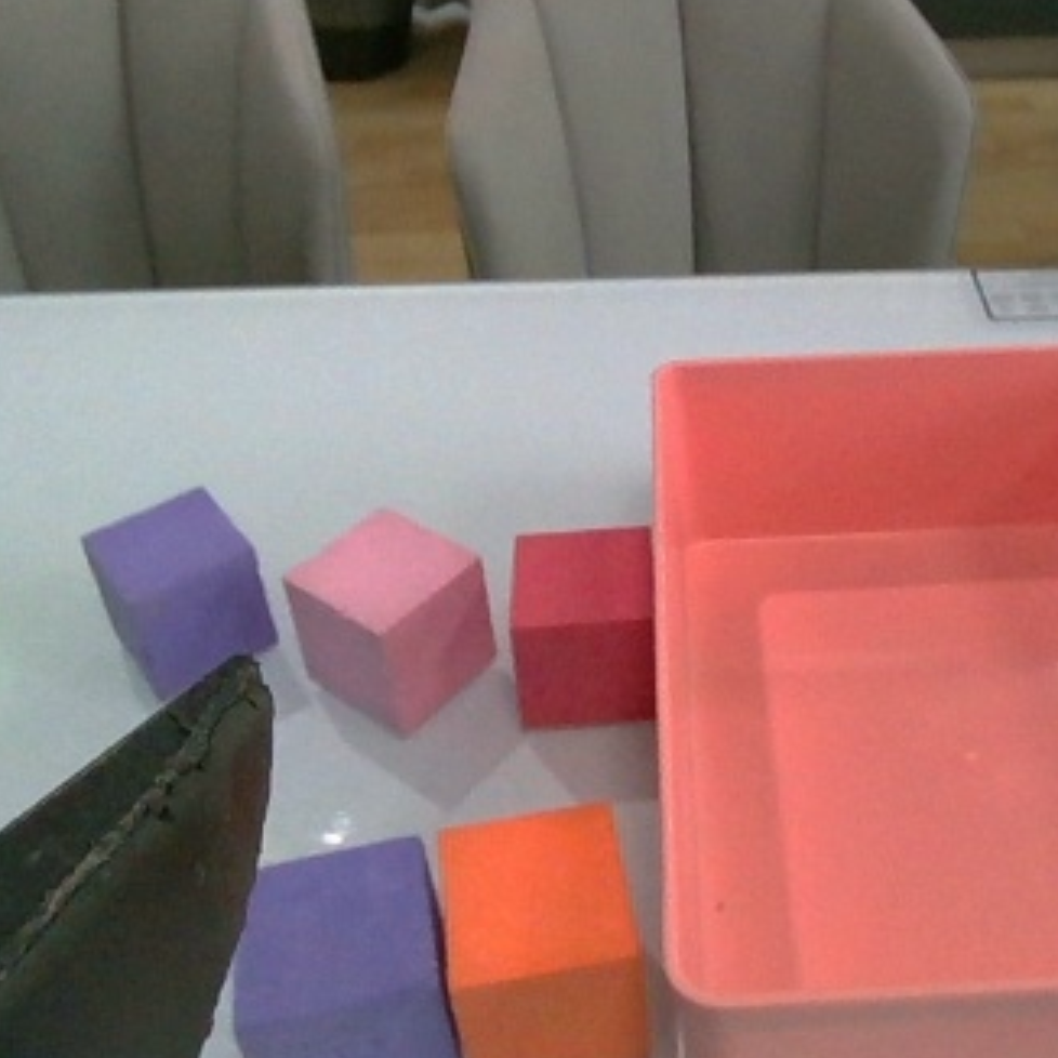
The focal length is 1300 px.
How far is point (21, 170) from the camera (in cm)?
120.2
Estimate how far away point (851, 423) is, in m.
0.615
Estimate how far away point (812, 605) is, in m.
0.608
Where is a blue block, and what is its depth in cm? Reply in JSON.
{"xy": [348, 1033], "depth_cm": 38.5}
